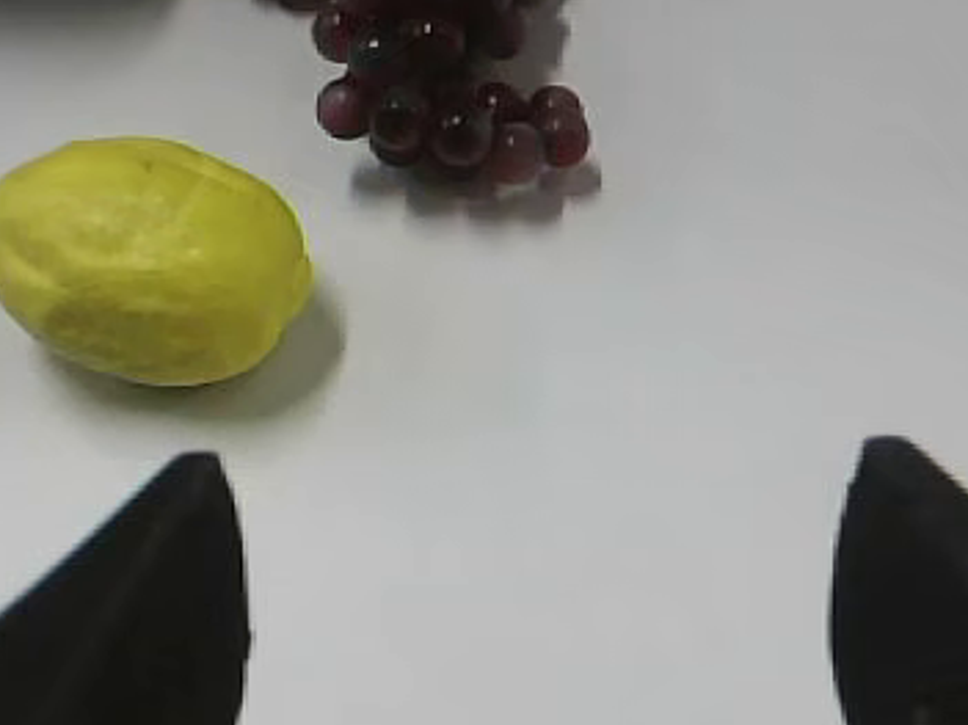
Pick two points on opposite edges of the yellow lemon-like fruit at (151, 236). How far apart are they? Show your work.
Actual size ≈ 6.7 cm
Opposite edges: (105, 376), (183, 144)
Size in the image = √((183 − 105)² + (376 − 144)²) = 245 px
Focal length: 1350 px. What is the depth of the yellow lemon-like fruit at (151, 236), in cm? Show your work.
Depth = focal length × actual size / size in the image = 1350 × 6.7 / 245 = 36.9 cm
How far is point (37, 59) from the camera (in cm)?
47.2
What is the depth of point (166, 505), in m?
0.105
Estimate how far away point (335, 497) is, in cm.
39.1
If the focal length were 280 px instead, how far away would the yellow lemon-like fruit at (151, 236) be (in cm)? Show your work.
Depth = focal length × actual size / size in the image = 280 × 6.7 / 245 = 7.7 cm
